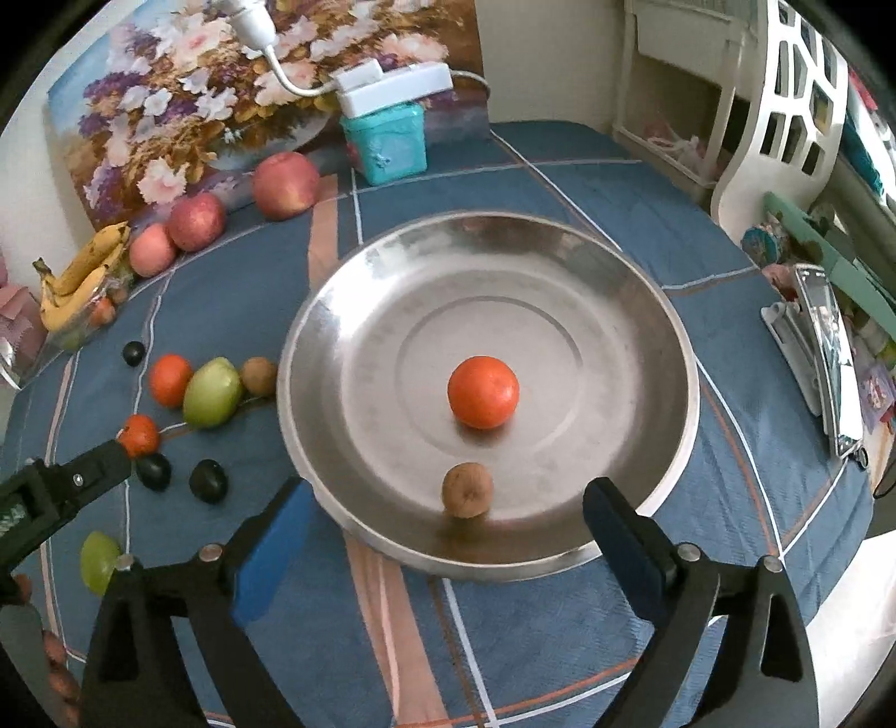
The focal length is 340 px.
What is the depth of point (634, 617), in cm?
12.4
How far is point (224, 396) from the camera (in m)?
0.181
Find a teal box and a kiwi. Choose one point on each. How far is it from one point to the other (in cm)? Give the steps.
Teal box: at (385, 143), depth ≈ 28.4 cm
Kiwi: at (467, 490), depth ≈ 14.8 cm
Difference across the image ≈ 30.2 cm
Depth difference = 28.4 - 14.8 = 13.6 cm
Distance = sqrt(difference across the image^2 + depth difference^2) = sqrt(30.2^2 + 13.6^2) = 33.1 cm
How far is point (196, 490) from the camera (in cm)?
16.2
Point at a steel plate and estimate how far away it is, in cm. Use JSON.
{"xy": [559, 279], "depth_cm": 22.7}
